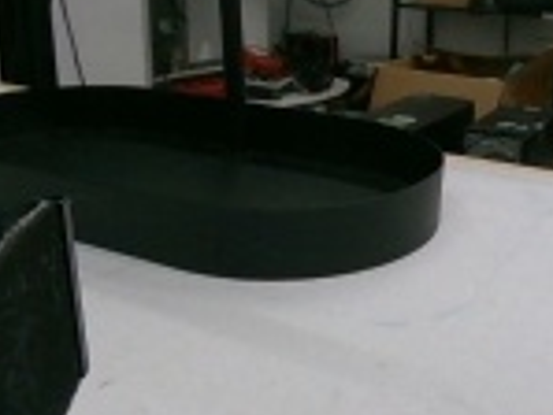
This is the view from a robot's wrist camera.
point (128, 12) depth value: 2.40 meters.
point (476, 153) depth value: 1.78 meters.
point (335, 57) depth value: 3.15 meters.
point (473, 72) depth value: 2.66 meters.
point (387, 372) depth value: 0.25 meters.
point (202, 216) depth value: 0.32 meters.
